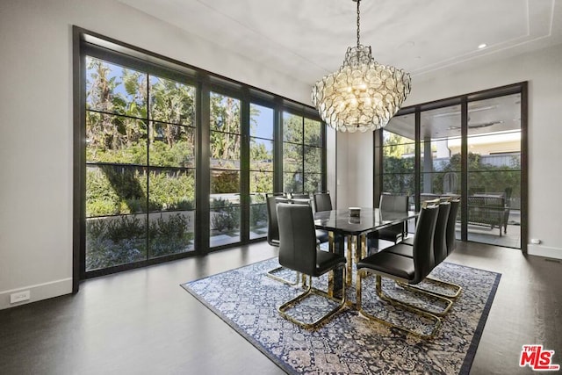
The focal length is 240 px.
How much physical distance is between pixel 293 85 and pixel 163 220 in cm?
353

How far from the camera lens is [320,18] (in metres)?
3.13

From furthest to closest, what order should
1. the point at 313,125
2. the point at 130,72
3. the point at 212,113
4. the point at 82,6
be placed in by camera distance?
the point at 313,125, the point at 212,113, the point at 130,72, the point at 82,6

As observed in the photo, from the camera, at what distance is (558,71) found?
3.71 meters

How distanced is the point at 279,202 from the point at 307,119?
3.66 meters

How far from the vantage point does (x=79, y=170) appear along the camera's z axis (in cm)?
258

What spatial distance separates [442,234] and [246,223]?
9.69ft

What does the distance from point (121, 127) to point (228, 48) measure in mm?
2010

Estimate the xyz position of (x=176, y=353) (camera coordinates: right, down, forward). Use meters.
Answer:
(-0.69, 1.10, 1.62)

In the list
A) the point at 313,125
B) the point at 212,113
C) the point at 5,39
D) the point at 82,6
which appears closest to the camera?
the point at 5,39

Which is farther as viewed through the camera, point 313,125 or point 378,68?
point 313,125

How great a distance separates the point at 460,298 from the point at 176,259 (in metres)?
3.45

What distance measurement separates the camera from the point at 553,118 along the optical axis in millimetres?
3742

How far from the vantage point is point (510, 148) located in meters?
4.26

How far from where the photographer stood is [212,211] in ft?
12.8

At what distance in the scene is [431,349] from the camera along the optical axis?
5.47 ft

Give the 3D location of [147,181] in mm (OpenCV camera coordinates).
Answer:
(-1764, -82, 3246)

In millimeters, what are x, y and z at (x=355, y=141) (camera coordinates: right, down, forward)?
(1887, -1161, 6227)

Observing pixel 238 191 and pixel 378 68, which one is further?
pixel 238 191

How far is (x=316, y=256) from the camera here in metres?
2.00

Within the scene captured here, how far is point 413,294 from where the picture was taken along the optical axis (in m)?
2.49

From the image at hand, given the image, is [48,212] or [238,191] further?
[238,191]

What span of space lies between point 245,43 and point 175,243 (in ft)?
10.3
